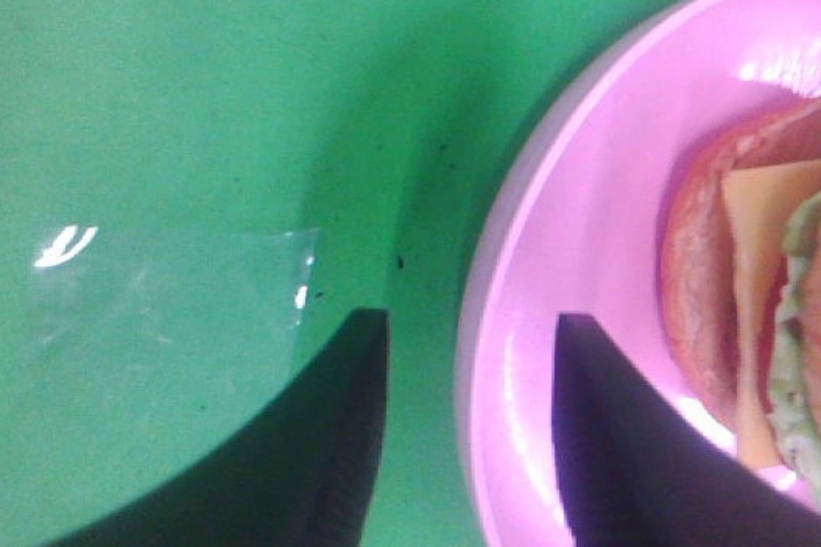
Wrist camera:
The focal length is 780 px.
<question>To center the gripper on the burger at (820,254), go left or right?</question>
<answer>Pretty sure it's right.</answer>
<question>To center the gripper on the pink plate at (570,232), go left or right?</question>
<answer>Pretty sure it's right.</answer>
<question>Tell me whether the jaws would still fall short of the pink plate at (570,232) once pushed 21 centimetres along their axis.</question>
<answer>Nope.</answer>
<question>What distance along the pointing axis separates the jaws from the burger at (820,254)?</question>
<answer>0.060 metres from the fingertips.</answer>
